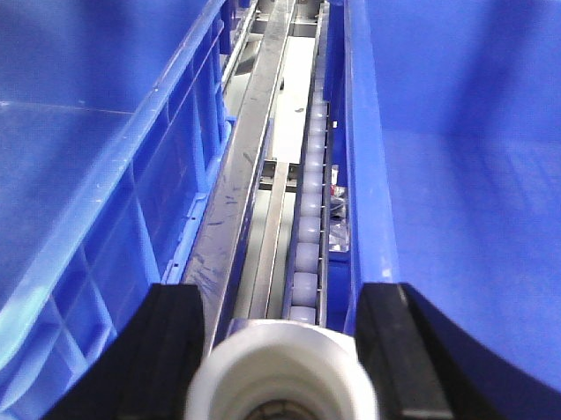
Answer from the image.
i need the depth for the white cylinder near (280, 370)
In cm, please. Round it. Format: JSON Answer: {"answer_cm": 10}
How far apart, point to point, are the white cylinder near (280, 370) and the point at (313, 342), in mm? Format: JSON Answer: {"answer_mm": 10}
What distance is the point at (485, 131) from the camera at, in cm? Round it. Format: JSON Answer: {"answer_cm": 52}
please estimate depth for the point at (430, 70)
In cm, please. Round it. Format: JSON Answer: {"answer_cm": 47}
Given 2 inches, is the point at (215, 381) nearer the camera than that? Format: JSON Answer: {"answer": false}
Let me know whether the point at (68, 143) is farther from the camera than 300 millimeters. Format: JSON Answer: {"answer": true}
